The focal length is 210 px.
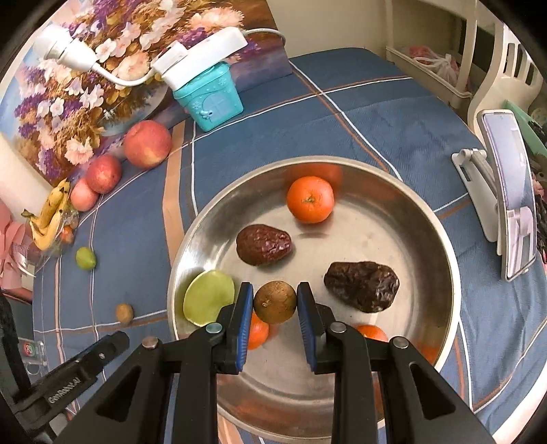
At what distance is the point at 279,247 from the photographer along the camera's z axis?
16.6 centimetres

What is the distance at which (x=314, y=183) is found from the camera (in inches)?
6.33

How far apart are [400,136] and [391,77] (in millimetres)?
165

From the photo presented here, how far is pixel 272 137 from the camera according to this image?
0.761 feet

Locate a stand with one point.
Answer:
(485, 209)

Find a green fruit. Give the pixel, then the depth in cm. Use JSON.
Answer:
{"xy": [209, 296], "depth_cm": 15.2}

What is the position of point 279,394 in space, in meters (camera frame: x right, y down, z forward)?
(0.006, 0.133, 0.138)

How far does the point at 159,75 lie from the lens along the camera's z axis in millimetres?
230

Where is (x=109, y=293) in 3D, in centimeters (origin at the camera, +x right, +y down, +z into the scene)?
(-23.2, 8.4, 22.3)

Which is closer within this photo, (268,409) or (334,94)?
(268,409)

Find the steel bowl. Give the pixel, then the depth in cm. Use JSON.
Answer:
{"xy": [441, 232], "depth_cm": 12.1}

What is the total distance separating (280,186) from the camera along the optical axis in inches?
7.36

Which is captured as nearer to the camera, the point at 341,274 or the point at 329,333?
the point at 329,333

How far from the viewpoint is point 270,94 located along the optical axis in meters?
0.27

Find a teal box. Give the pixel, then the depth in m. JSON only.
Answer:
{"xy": [209, 97], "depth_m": 0.227}

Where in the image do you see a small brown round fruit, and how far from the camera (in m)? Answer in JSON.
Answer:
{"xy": [274, 301], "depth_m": 0.112}

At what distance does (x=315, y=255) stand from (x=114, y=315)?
27.0 cm

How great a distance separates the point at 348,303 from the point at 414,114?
256mm

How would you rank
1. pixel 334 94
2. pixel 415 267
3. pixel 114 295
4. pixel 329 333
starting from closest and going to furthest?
1. pixel 329 333
2. pixel 415 267
3. pixel 114 295
4. pixel 334 94

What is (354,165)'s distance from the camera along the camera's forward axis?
0.16 meters

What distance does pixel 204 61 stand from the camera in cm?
18.5

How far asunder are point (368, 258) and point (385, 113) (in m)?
0.19
